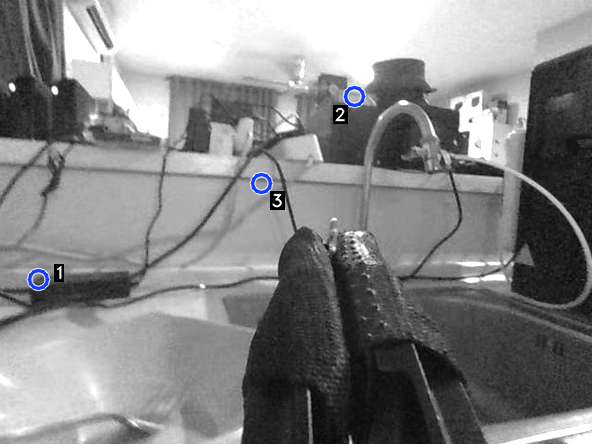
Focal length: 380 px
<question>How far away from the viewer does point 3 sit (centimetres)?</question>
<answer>64.7cm</answer>
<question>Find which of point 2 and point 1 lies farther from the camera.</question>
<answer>point 2</answer>
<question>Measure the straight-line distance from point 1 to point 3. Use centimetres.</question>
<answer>35.8cm</answer>
